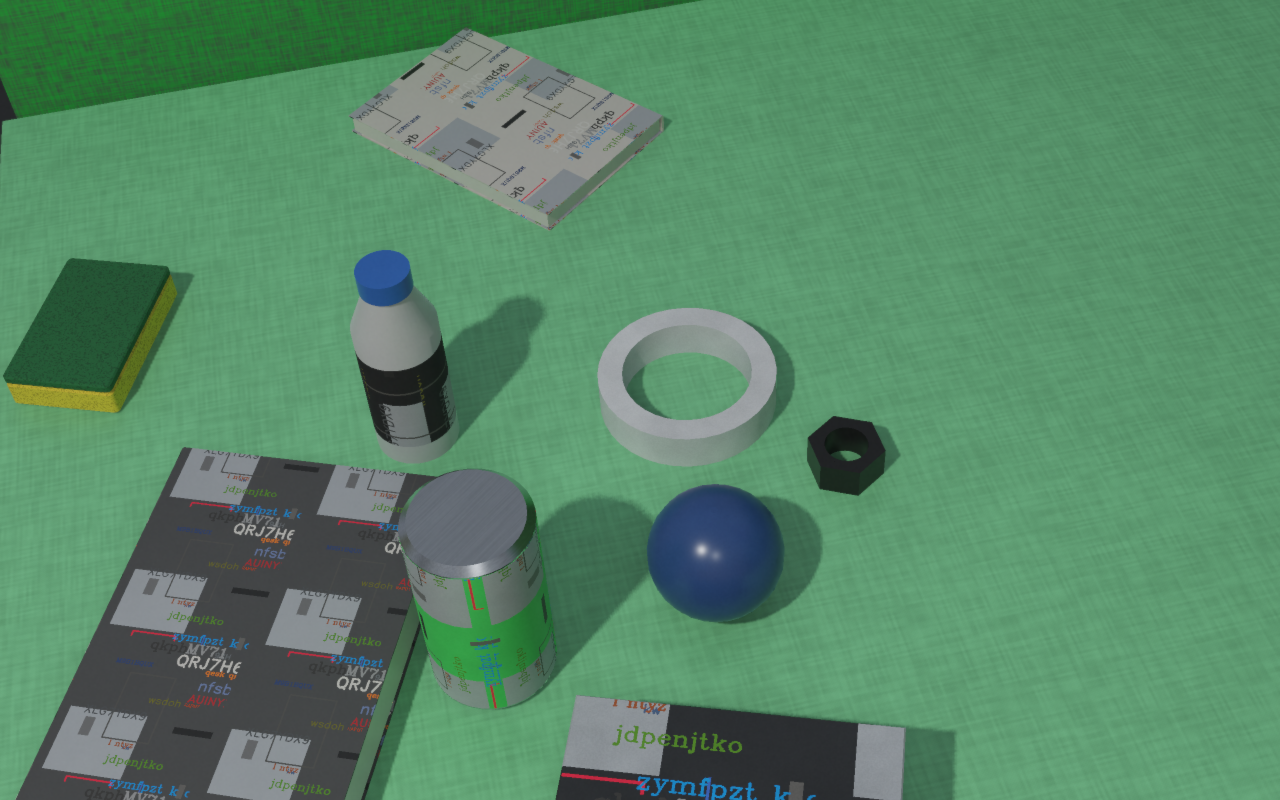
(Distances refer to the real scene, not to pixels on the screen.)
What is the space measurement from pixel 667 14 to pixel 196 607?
1.983 feet

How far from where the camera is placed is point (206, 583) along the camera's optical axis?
904 millimetres

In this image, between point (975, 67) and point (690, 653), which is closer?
point (690, 653)

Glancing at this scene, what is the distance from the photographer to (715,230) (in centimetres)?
111.2

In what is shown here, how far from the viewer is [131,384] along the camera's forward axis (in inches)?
40.98

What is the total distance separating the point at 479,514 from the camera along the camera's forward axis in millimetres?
808

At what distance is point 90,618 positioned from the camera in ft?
3.049

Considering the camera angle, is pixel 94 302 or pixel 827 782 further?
pixel 94 302

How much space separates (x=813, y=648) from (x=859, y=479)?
10.7cm

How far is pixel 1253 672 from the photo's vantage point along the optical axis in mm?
870

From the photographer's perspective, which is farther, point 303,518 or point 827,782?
point 303,518

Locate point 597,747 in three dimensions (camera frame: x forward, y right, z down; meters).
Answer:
(0.792, -0.020, 0.161)

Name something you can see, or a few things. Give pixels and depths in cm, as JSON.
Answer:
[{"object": "sponge", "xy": [91, 335], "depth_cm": 104.1}, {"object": "nut", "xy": [845, 440], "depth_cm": 97.5}]

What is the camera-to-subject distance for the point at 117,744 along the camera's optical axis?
841mm

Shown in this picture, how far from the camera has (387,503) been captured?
3.066ft

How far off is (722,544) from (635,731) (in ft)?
0.365

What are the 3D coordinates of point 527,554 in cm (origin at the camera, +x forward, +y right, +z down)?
(80.4, -5.3, 7.3)

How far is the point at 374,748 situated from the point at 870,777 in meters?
0.253
